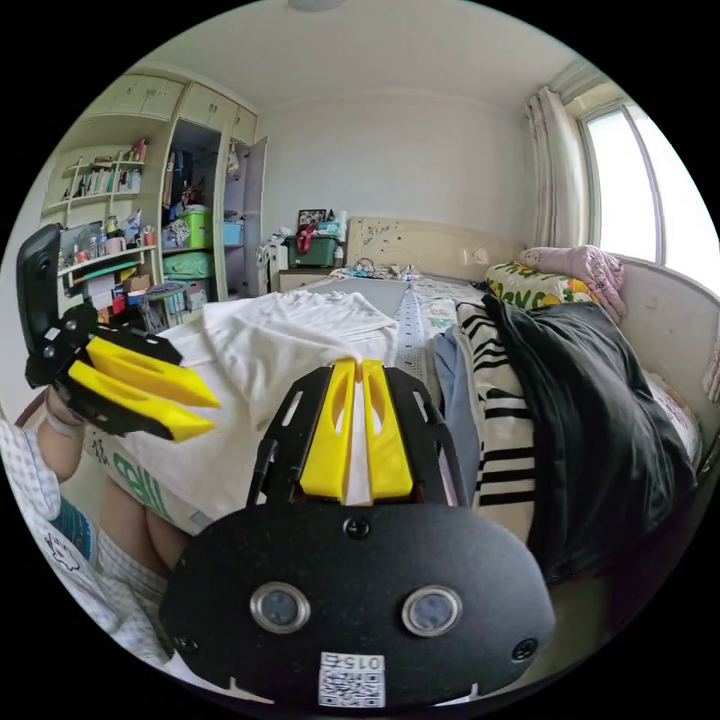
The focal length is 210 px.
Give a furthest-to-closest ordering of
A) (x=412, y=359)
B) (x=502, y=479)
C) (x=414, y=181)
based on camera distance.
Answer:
(x=414, y=181)
(x=412, y=359)
(x=502, y=479)

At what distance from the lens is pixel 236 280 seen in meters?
2.529

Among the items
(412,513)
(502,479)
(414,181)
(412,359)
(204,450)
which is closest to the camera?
(412,513)

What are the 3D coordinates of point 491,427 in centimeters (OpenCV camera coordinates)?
(10.5, 5.0, 14.9)

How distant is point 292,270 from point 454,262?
5.723 feet

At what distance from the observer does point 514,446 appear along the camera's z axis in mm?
126

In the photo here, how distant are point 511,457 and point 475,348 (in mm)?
153

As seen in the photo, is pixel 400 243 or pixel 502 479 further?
pixel 400 243

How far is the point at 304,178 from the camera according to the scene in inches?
73.41

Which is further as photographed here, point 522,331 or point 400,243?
point 400,243

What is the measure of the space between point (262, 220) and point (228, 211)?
492 millimetres

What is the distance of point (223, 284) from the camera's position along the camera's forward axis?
2.039 meters

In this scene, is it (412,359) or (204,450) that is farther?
(412,359)

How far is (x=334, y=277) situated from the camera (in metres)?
1.629

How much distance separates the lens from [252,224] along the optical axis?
2.166m

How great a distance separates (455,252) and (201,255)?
2809mm

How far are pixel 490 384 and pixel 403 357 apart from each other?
0.171m

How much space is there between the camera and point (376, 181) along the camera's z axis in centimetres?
181.7

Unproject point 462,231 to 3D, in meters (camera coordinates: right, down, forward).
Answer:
(1.106, -1.478, 1.897)

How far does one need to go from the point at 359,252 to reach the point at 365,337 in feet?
7.038

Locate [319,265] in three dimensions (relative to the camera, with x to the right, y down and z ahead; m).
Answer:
(-0.439, -1.059, 2.069)

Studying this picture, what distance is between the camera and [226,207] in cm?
189.0

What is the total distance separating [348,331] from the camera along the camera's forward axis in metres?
0.395
